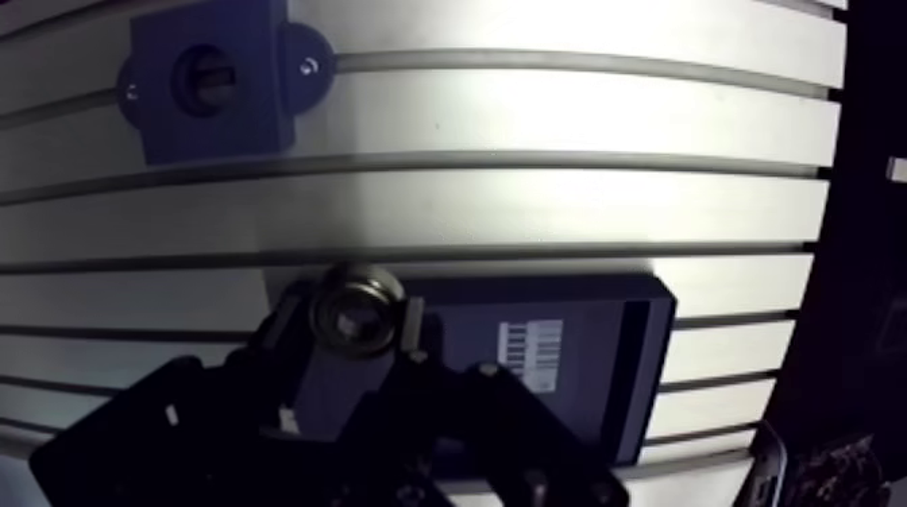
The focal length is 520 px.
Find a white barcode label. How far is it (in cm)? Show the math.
Position in the image: (527, 339)
Opposite edges: (498, 356), (559, 356)
Size in the image = 559 - 498 = 61 px
True size ≈ 3.6 cm
Distance = focal length · true size / size in the image = 520 · 3.6 / 61 = 30.7 cm
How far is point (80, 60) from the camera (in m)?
0.215
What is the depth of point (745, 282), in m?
0.285
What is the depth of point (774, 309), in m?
0.295
